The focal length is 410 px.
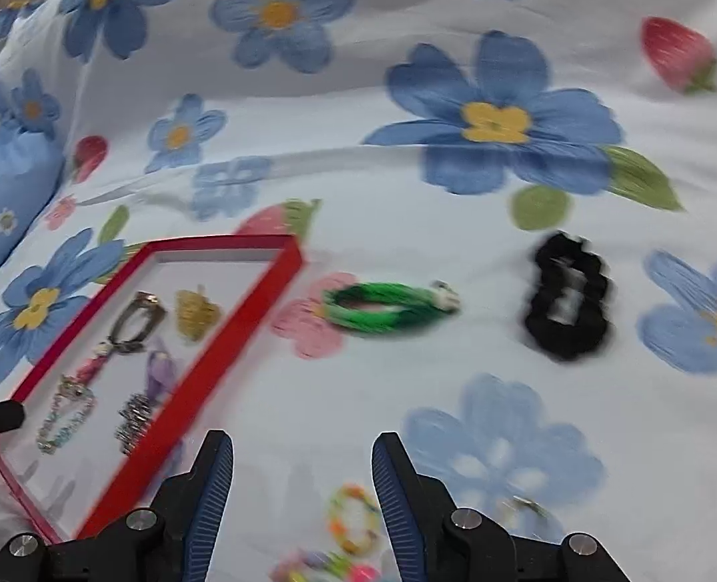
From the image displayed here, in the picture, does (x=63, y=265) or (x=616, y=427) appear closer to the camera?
(x=616, y=427)

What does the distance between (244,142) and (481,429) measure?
0.448m

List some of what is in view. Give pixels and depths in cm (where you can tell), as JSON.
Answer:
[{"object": "small pastel ring-shaped band", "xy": [353, 519]}, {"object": "green braided bracelet", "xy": [383, 309]}, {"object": "black scrunchie", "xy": [567, 299], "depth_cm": 22.6}]

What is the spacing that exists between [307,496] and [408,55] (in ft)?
1.537

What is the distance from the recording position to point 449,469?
18.6cm

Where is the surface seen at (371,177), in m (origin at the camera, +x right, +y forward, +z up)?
(0.015, 0.392, 0.111)

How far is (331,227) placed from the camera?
355 millimetres

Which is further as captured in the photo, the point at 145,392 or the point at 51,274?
the point at 51,274

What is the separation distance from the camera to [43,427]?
26.4 cm

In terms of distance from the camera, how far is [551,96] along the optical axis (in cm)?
40.0

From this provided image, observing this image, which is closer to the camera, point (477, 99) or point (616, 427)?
point (616, 427)

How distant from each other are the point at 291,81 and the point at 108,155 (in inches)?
14.33

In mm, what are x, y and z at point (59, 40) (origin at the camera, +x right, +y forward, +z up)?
(-483, 469, 460)

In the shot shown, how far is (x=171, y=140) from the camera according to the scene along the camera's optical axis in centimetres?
53.3

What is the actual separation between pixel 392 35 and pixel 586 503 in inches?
19.39

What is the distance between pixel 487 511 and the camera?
166mm

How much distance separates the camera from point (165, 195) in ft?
1.575

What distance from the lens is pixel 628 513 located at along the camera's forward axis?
14.2 centimetres
